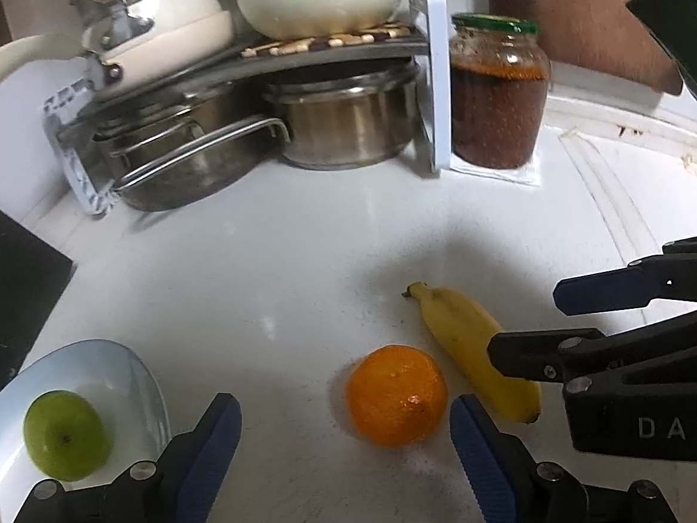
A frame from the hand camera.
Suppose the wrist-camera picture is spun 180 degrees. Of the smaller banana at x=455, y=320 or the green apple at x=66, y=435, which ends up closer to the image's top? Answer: The green apple
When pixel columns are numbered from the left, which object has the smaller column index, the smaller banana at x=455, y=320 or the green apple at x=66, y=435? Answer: The green apple
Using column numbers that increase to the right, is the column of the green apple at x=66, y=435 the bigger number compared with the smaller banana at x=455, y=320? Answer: No
